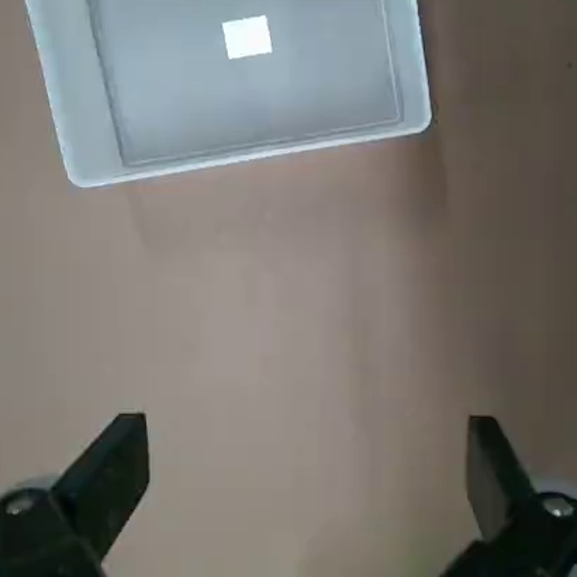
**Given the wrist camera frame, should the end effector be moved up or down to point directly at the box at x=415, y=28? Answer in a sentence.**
To be aimed dead at the box at x=415, y=28, I should move in my camera view up.

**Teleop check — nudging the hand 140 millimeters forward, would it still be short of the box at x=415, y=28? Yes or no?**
yes

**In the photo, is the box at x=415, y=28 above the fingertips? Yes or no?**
Yes.

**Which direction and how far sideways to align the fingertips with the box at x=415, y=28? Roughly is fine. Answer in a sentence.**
Measured left/right from the fingertips, the box at x=415, y=28 sits 66 millimeters to the right.

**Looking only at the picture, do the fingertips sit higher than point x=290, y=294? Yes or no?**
No.

